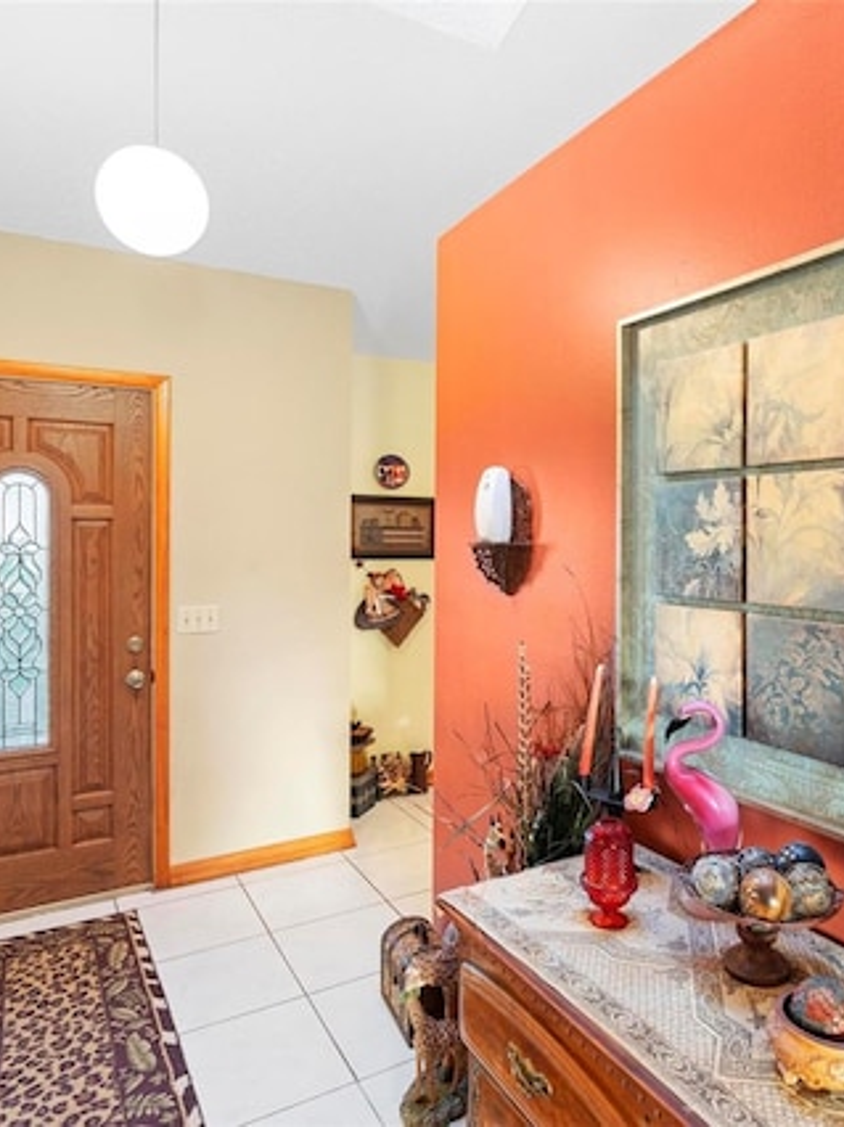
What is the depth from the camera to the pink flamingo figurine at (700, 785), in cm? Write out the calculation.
Edges: (689, 700), (711, 852)
Actual span across the line of sight ~ 28.1 cm
Span in the image = sqrt((711 - 689)**2 + (852 - 700)**2) = 154 px
Focal length ~ 800 px
Distance = focal length * actual span / span in the image = 800 * 28.1 / 154 = 146.0 cm
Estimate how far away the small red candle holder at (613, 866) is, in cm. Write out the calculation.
Edges: (609, 815), (609, 931)
Actual span across the line of sight ~ 20.0 cm
Span in the image = 931 - 815 = 116 px
Distance = focal length * actual span / span in the image = 800 * 20.0 / 116 = 137.9 cm
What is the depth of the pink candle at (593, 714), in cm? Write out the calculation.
Edges: (601, 662), (583, 779)
Actual span across the line of sight ~ 23.6 cm
Span in the image = sqrt((601 - 583)**2 + (779 - 662)**2) = 118 px
Distance = focal length * actual span / span in the image = 800 * 23.6 / 118 = 160.0 cm
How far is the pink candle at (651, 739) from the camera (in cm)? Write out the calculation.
Edges: (653, 676), (648, 789)
Actual span across the line of sight ~ 22.2 cm
Span in the image = sqrt((653 - 648)**2 + (789 - 676)**2) = 113 px
Distance = focal length * actual span / span in the image = 800 * 22.2 / 113 = 157.2 cm
